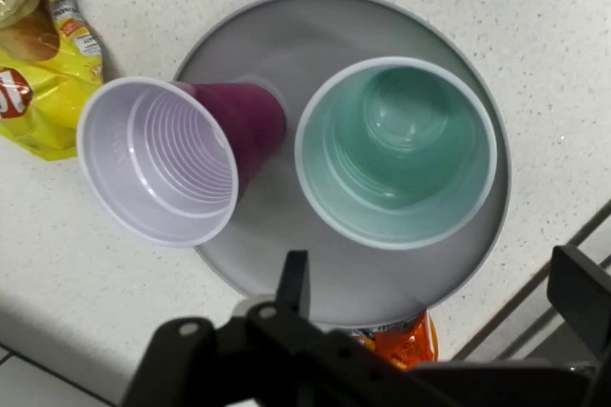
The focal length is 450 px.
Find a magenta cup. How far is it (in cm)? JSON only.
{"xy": [179, 139], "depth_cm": 29.4}
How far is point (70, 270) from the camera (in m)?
0.45
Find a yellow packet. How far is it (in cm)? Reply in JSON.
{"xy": [27, 38], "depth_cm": 29.9}
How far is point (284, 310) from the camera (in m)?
0.11
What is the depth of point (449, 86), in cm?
28.6
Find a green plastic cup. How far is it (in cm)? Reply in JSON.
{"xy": [397, 142], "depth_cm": 31.1}
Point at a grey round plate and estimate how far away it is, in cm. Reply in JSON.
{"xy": [285, 41], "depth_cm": 30.9}
